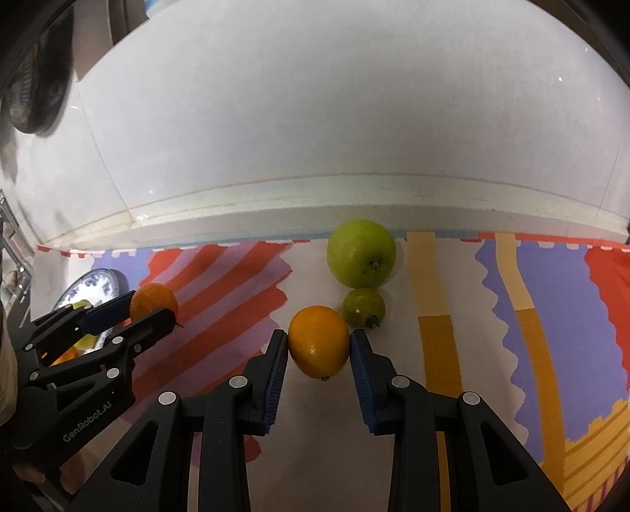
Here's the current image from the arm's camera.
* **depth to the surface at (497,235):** 17.7 centimeters
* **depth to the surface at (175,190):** 20.5 centimeters
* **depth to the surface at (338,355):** 10.8 centimeters
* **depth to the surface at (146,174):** 18.9 centimeters
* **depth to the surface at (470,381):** 12.0 centimeters
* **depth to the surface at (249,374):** 8.4 centimeters
